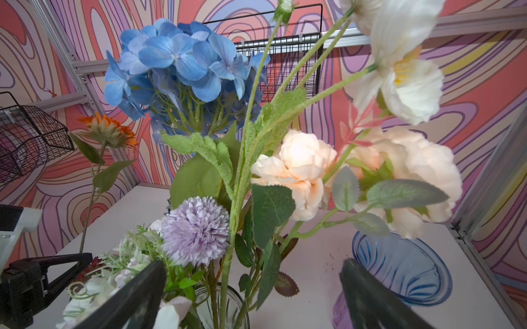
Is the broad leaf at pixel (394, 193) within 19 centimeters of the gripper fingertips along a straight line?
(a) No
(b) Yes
(b)
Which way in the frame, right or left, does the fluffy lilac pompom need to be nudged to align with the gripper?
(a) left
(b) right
(b)
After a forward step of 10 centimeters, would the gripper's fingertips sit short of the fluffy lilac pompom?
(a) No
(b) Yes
(a)
